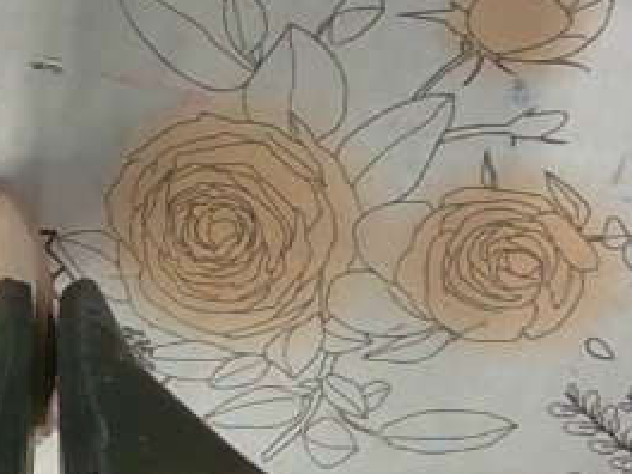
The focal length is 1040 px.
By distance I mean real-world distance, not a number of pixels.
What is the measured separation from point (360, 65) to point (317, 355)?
49 mm

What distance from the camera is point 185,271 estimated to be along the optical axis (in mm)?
173

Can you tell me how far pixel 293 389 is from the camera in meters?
0.181

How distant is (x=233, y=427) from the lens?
184 mm

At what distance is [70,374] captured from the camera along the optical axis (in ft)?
0.343

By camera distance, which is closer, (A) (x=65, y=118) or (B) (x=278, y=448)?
(A) (x=65, y=118)

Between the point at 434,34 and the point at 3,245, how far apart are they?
0.077 m

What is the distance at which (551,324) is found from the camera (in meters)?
0.174

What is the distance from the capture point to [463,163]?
0.164 metres

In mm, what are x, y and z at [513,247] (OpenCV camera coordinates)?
(28, 1, 169)

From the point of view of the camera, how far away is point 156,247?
172mm

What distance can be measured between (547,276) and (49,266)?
7.9cm

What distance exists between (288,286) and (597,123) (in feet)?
0.169

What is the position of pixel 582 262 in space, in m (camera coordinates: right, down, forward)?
(0.038, 0.003, 0.169)

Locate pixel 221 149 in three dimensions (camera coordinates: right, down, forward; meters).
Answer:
(-0.015, -0.014, 0.164)

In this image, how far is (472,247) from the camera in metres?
0.169

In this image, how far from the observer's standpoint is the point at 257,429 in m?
0.184

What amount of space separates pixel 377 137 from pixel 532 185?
0.92 inches

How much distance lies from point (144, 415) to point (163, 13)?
0.264 ft
